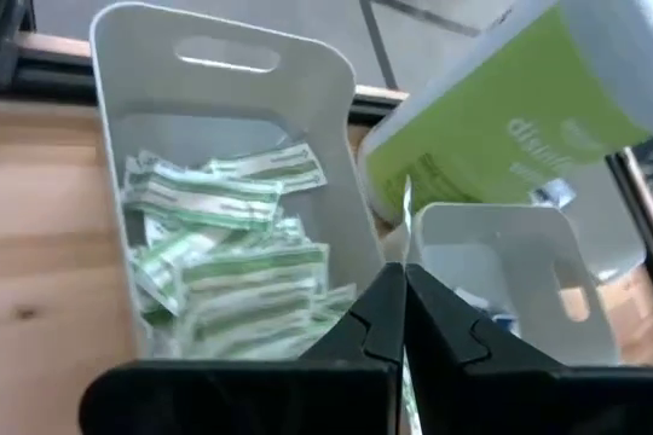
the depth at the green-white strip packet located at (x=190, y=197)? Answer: 21.6 centimeters or so.
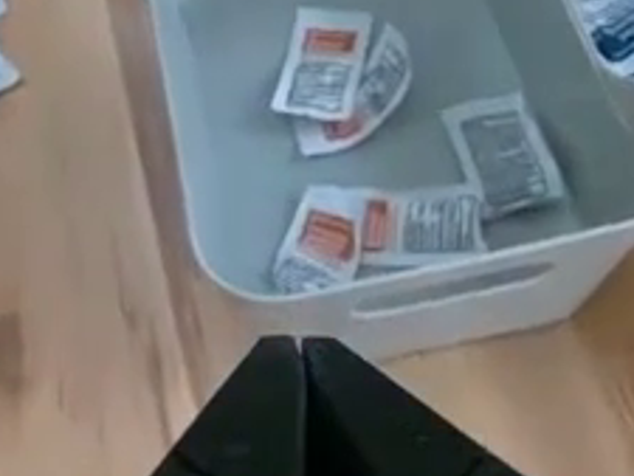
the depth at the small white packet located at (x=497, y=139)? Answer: 34.0 centimeters or so.
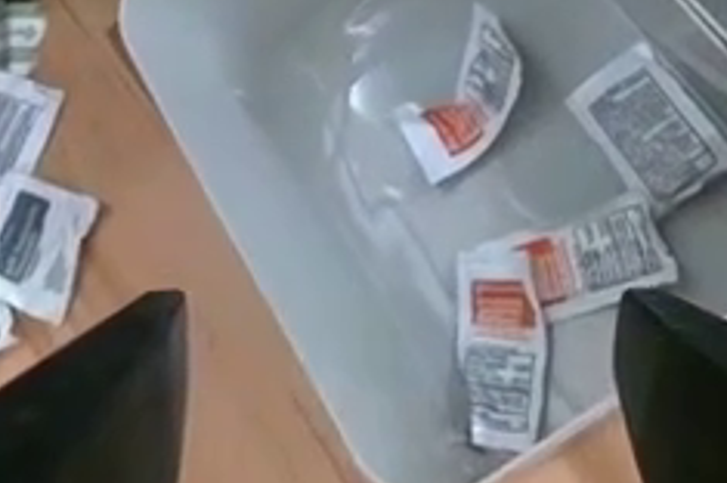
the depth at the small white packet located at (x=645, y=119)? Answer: 31.4 centimeters or so.
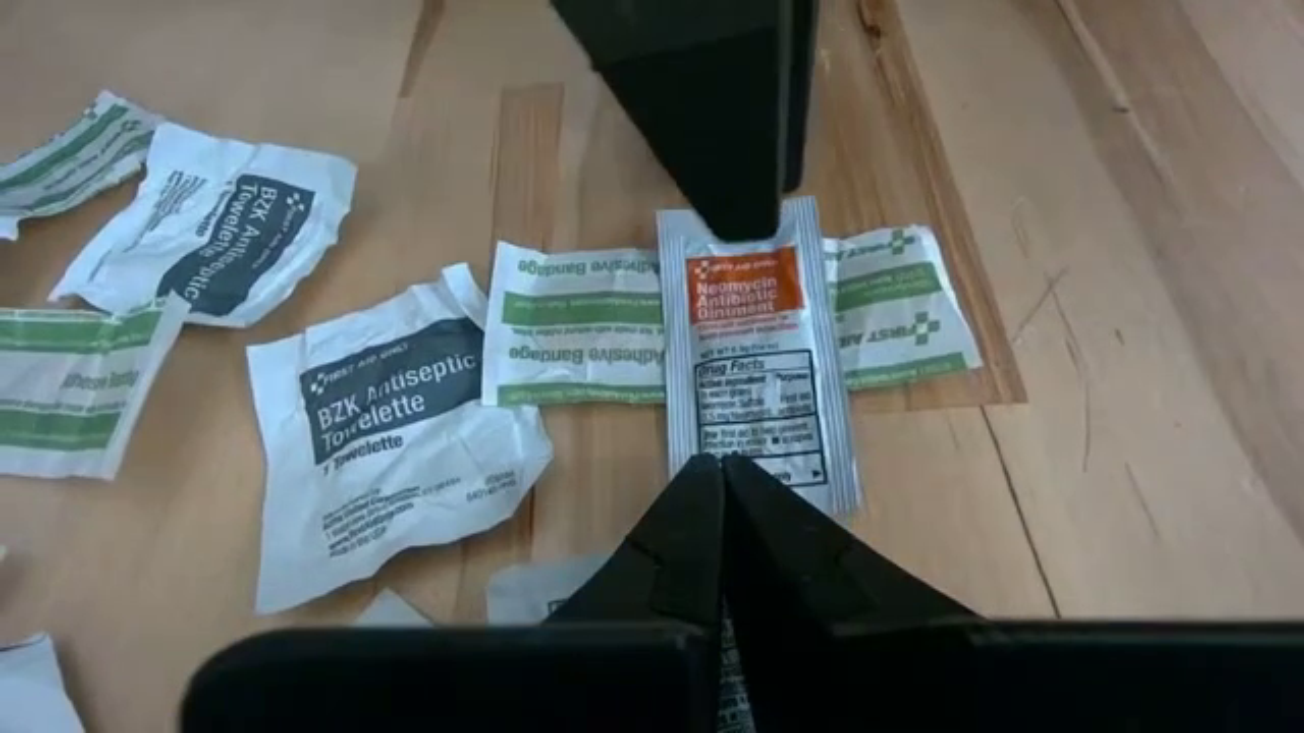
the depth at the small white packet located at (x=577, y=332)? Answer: 12.2 centimeters or so.
